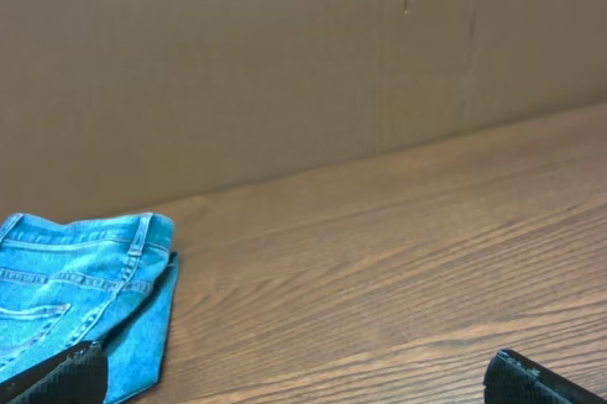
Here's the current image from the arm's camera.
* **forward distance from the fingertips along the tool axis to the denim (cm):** 24.2
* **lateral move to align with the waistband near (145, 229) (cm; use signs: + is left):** +15.7
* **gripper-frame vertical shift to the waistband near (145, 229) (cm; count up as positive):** -11.3
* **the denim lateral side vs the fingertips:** left
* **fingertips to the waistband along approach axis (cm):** 29.2
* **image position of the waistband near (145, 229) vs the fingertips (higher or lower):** higher
